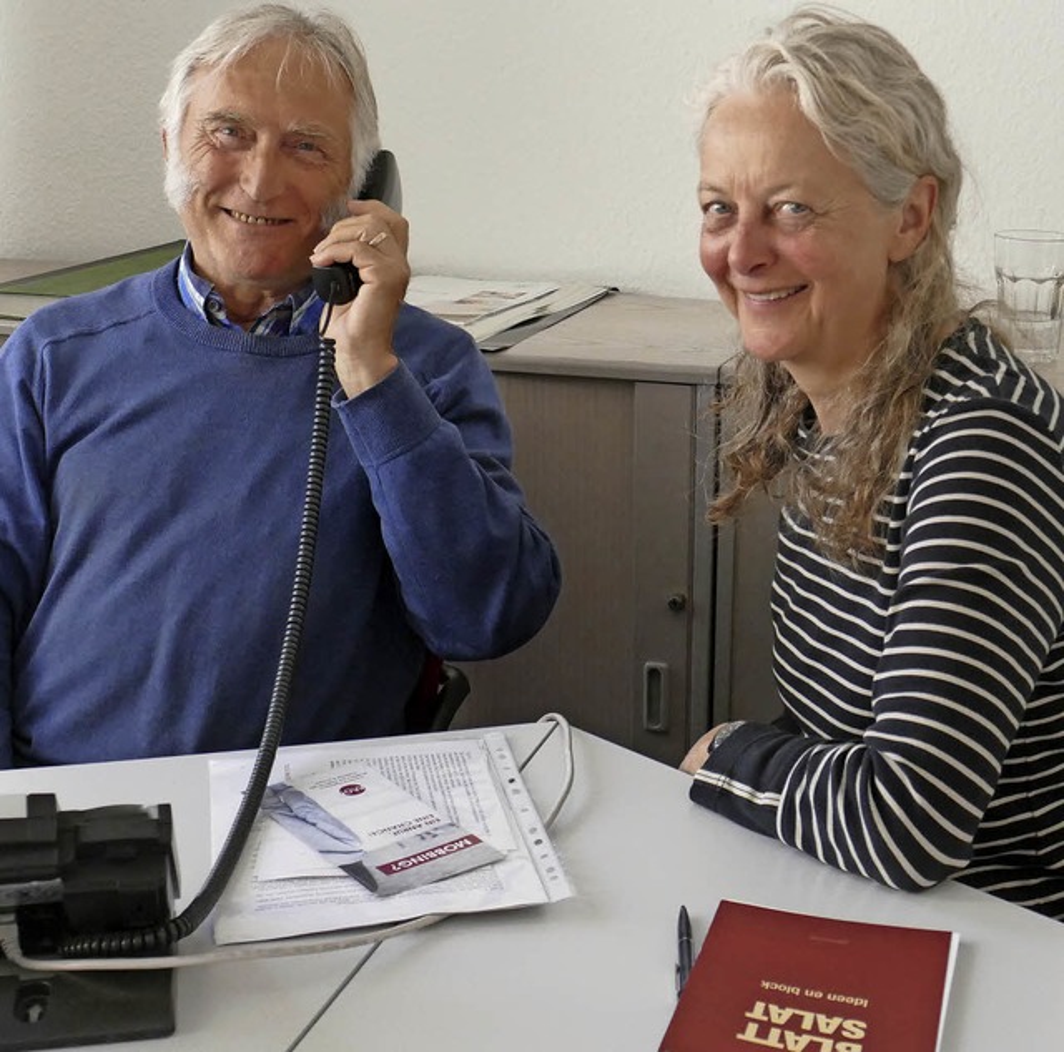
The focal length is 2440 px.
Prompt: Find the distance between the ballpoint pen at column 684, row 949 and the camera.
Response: 159.5 centimeters

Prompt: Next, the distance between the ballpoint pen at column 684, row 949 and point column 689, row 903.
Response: 6.7 centimeters

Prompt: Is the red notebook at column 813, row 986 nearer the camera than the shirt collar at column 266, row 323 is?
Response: yes

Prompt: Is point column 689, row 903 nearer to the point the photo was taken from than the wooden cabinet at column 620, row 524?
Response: yes

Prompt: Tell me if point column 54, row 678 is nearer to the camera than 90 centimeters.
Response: no

